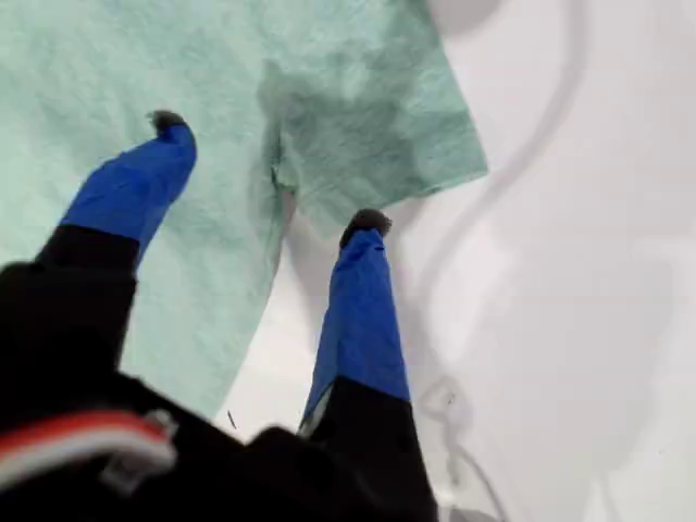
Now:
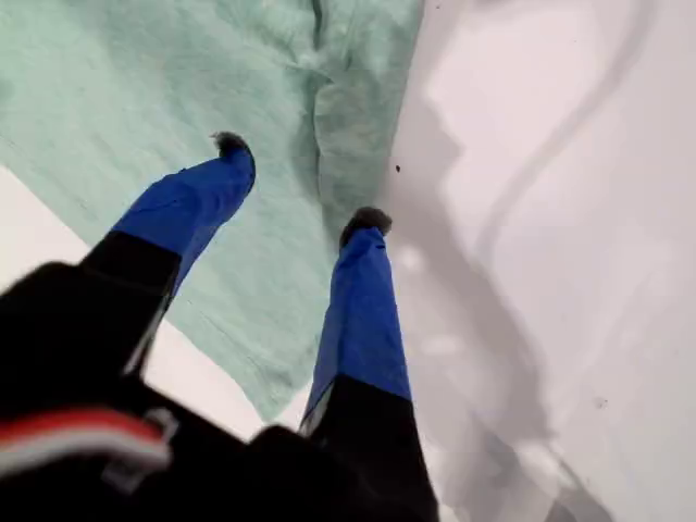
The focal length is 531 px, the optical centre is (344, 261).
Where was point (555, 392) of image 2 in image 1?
[421, 379]
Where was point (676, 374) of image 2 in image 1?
[516, 347]
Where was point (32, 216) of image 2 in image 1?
out of view
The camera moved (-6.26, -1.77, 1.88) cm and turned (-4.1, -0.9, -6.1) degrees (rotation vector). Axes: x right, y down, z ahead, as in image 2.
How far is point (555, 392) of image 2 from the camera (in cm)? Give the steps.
In image 1: (421, 379)
Lens distortion: small
Without the rotation = (421, 379) rotated by (4.1, 0.9, 6.1) degrees = (418, 348)
Parallax in x = 418 − 555 = -137 px
Pixels from centre = 418 − 344 = 74 px
Depth = (focal length × move right − pixels from centre × move ahead) / parallax = (531 × (-6.26) − 74 × 1.88) / (-137) = (-3324.06 − 139.12) / (-137) = -3463.18 / (-137) = 25.3 cm
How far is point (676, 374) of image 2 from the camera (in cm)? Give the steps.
In image 1: (516, 347)
Lens distortion: small
Without the rotation = (516, 347) rotated by (4.1, 0.9, 6.1) degrees = (515, 327)
Parallax in x = 515 − 676 = -161 px
Pixels from centre = 515 − 344 = 171 px
Depth = (focal length × move right − pixels from centre × move ahead) / parallax = (531 × (-6.26) − 171 × 1.88) / (-161) = (-3324.06 − 321.48) / (-161) = -3645.54 / (-161) = 22.6 cm
